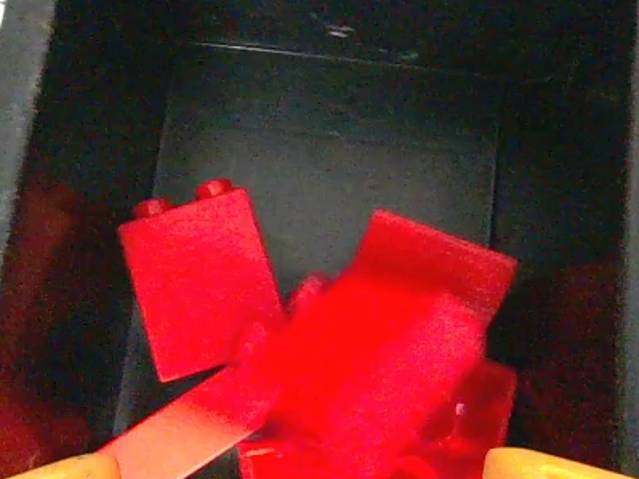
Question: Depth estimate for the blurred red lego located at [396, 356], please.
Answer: 12.6cm or so.

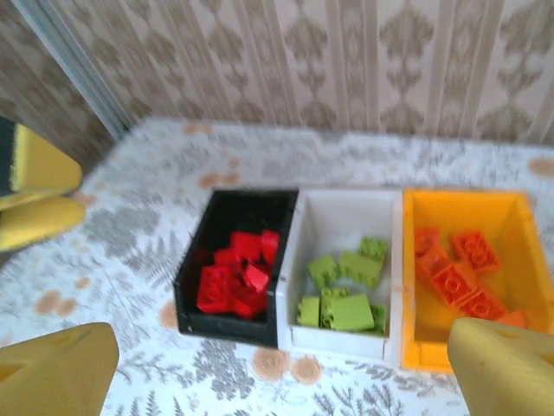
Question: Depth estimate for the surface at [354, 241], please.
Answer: 44.0cm or so.

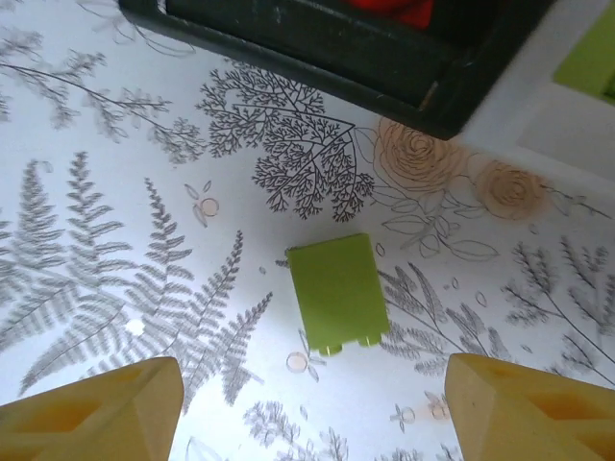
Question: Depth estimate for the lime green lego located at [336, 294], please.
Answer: 14.0cm or so.

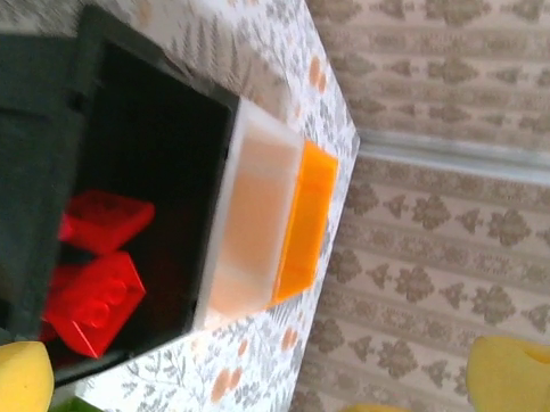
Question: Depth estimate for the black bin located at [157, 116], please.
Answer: 26.3cm or so.

